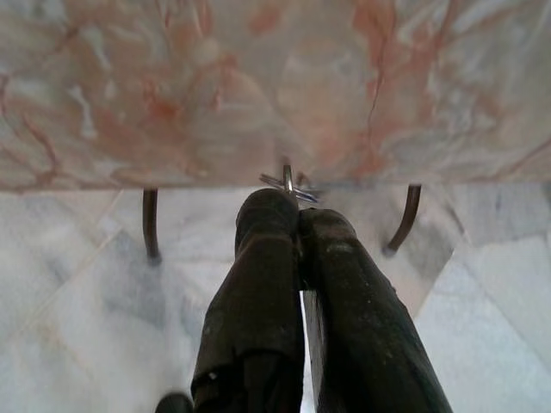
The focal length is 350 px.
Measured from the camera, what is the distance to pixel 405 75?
0.979 feet

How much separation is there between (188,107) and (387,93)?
0.183m

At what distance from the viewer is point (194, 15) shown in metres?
0.223

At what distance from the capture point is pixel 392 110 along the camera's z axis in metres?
0.347

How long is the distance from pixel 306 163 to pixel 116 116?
0.746 ft

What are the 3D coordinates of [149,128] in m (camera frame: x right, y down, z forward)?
(-0.114, -0.066, 0.331)

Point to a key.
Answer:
[288, 182]

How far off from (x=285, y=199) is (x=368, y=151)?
1.178 feet

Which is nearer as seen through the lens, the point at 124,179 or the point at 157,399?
the point at 124,179

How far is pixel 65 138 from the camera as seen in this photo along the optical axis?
13.04 inches

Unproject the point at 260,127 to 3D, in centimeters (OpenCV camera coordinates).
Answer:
(-0.9, -7.1, 35.0)

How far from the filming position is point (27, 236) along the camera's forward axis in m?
0.665

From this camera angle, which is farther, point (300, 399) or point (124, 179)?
point (124, 179)

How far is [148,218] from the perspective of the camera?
57.1 centimetres

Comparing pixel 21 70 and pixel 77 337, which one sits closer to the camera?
pixel 21 70

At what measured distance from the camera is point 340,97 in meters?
0.320

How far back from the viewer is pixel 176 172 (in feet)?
1.385

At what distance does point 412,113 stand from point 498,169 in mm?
244
